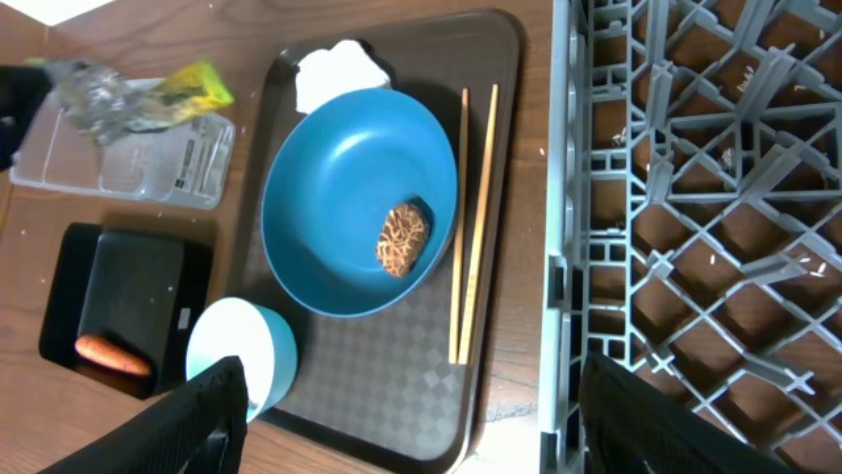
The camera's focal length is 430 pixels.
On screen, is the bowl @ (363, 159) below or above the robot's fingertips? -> above
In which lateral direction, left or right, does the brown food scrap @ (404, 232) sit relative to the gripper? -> left
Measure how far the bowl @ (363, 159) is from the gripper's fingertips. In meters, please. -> 0.353 m
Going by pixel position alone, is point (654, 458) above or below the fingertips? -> below
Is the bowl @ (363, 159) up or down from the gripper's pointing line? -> down
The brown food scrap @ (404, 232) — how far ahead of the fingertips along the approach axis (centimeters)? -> 26.3 cm
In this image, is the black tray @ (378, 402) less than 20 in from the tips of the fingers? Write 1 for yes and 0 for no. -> 1
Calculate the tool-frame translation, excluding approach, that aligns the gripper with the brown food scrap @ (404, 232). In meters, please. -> left 0.013 m / down 0.079 m
